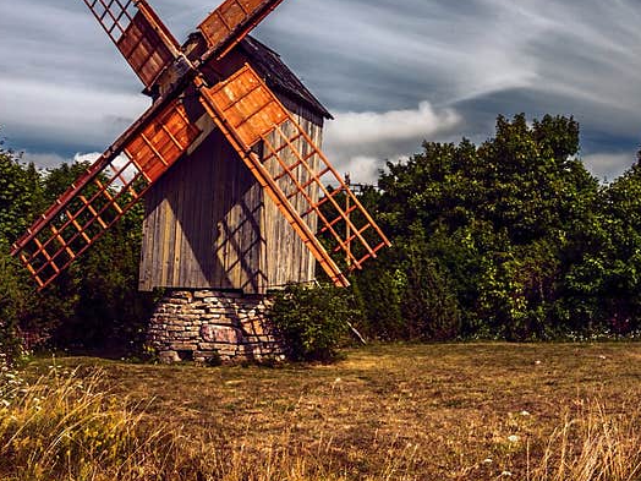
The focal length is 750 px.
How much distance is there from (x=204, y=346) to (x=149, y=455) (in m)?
10.1

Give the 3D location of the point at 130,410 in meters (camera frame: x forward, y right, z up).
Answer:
(9.94, -2.40, -2.15)

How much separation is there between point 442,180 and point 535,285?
824 centimetres

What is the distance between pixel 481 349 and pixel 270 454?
544 inches

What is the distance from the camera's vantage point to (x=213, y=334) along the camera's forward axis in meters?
17.6

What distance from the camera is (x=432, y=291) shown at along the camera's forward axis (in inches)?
934

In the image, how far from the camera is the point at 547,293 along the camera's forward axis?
2349cm

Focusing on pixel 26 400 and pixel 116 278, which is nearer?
pixel 26 400

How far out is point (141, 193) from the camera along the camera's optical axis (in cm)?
1838

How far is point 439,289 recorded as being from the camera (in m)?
23.8

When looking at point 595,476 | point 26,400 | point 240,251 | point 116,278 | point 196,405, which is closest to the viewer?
point 595,476

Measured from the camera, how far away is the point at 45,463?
23.8 feet

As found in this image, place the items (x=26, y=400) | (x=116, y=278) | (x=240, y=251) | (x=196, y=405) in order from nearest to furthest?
1. (x=26, y=400)
2. (x=196, y=405)
3. (x=240, y=251)
4. (x=116, y=278)

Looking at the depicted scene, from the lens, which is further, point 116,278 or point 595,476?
point 116,278

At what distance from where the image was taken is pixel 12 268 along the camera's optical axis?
713 inches

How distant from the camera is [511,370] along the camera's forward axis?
15.5 metres

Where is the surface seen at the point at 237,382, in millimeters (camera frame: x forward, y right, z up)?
(14424, -1525, -2647)

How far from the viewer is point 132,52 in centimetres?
1795

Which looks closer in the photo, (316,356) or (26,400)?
(26,400)

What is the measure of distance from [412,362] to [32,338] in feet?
30.4

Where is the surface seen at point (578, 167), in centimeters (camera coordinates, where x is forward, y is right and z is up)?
(3018, 1070, 303)

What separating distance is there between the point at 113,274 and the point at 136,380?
6.95 meters

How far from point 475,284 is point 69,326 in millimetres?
12320
